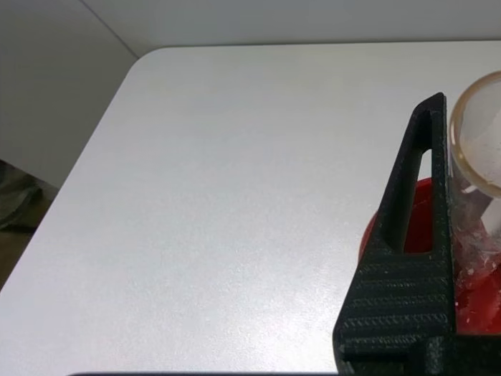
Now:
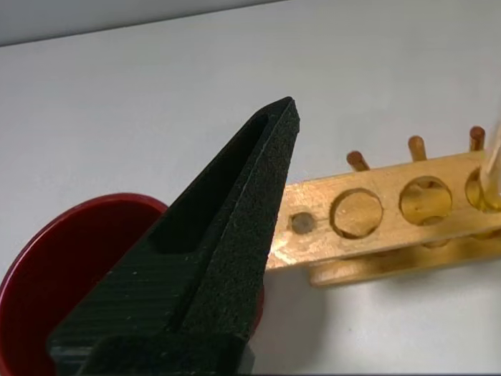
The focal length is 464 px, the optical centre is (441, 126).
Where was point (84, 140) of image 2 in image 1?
[350, 131]
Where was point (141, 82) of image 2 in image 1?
[400, 90]
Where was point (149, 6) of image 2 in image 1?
[416, 27]
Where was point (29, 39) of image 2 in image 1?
[307, 42]
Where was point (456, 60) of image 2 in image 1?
out of view
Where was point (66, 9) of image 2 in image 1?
[351, 21]
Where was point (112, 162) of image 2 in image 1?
[374, 154]
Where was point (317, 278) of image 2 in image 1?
out of view
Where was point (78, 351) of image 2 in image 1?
on the gripper
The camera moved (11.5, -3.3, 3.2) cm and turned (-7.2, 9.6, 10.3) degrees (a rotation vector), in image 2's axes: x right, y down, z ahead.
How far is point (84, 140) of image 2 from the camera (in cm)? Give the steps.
Same point in image 1: (350, 131)
Lens distortion: too large to triangulate
Depth by eye ≈ 32.2 cm
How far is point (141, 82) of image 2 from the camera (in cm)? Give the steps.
Same point in image 1: (400, 90)
Lens distortion: small
Corrected for the turn = (400, 90) rotated by (7.2, -9.6, -10.3) degrees = (307, 44)
Parallax in x = 307 − 141 = 166 px
Pixels from centre = 307 − 441 = -134 px
Depth = (focal length × move right − pixels from centre × move ahead) / parallax = (464 × 11.5 − (-134) × 3.2) / 166 = (5336 − (-428.8)) / 166 = 5764.8 / 166 = 34.7 cm
